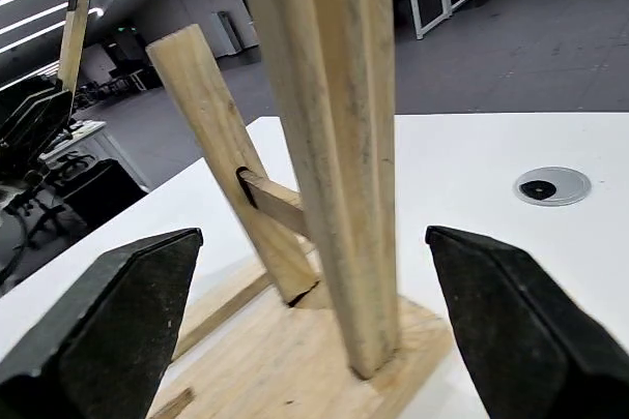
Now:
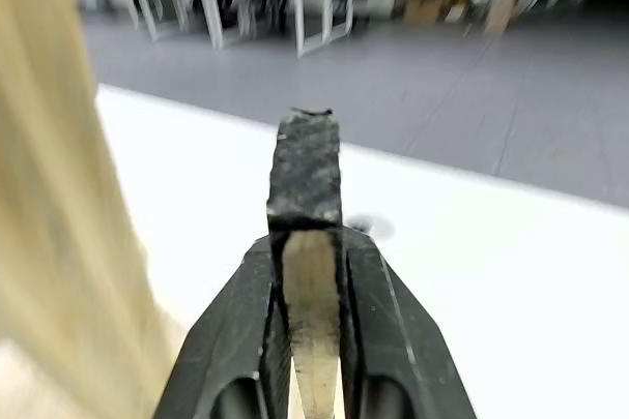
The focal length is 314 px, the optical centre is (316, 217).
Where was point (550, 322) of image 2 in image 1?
out of view
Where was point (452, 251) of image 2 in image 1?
out of view
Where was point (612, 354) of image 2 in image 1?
out of view
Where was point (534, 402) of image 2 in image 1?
out of view
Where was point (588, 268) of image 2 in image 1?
out of view
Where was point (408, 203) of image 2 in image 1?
[596, 148]
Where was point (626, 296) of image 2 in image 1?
out of view
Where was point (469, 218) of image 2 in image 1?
out of view
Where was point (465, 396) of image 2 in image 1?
on the gripper
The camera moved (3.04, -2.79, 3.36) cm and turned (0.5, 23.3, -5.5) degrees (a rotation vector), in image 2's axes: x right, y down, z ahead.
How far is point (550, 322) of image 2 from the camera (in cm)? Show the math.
In image 1: out of view, so can't triangulate
Depth by eye: about 24.2 cm
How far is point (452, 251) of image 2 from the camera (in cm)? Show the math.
In image 1: out of view, so can't triangulate
Depth by eye: about 29.9 cm
